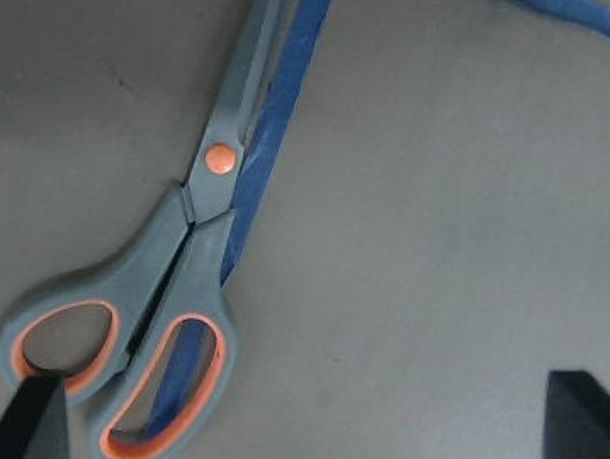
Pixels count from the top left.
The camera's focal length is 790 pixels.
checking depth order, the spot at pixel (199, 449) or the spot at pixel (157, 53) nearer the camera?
Of the spot at pixel (157, 53) and the spot at pixel (199, 449), the one nearer the lens is the spot at pixel (157, 53).
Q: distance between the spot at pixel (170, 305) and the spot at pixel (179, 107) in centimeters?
The Euclidean distance from the spot at pixel (170, 305) to the spot at pixel (179, 107) measures 6.7 cm.
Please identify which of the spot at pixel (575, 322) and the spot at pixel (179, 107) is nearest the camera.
Looking at the spot at pixel (575, 322) and the spot at pixel (179, 107), what sits nearer the lens is the spot at pixel (179, 107).
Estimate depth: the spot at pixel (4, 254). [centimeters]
Measured from the camera, the spot at pixel (4, 254) is 26.5 cm away.
